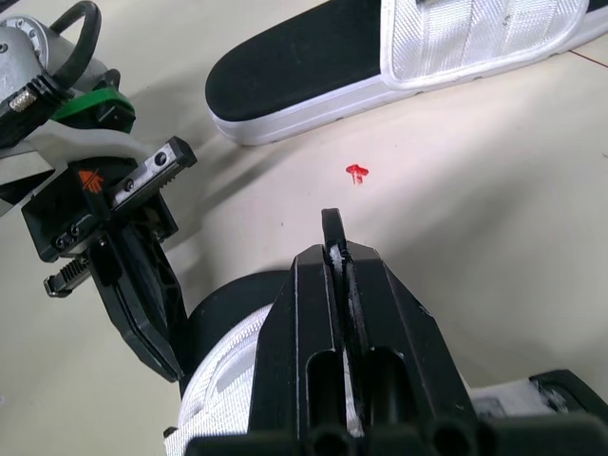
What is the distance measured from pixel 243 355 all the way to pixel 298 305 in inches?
2.32

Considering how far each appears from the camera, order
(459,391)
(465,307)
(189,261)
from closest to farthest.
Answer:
(459,391) < (465,307) < (189,261)

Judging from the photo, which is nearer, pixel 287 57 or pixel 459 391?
pixel 459 391

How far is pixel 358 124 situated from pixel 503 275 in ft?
0.368

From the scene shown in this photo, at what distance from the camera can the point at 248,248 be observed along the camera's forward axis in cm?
19.6

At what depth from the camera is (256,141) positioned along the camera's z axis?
0.752 feet

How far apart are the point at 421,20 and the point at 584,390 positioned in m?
0.172

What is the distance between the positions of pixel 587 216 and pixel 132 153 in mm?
207

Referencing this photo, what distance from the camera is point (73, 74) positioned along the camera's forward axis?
126 millimetres

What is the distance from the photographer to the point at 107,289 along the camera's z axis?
0.163 metres

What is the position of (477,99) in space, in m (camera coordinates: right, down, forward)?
(0.092, -0.071, 0.198)

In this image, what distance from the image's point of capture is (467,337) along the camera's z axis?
0.146 meters

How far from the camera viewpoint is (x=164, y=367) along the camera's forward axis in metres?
0.159

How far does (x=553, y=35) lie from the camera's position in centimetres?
18.2

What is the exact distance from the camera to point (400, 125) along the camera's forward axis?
0.670ft

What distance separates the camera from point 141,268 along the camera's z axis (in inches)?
6.64

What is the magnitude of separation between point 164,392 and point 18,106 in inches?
5.10

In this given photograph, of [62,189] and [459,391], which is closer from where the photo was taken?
[459,391]

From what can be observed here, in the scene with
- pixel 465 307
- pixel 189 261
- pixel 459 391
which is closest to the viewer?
pixel 459 391

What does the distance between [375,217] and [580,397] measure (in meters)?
0.116

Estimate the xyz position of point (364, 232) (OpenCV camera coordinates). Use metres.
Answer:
(0.028, 0.000, 0.181)

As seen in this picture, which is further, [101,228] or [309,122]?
[309,122]

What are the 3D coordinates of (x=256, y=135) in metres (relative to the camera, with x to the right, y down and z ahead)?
(-0.030, -0.059, 0.228)
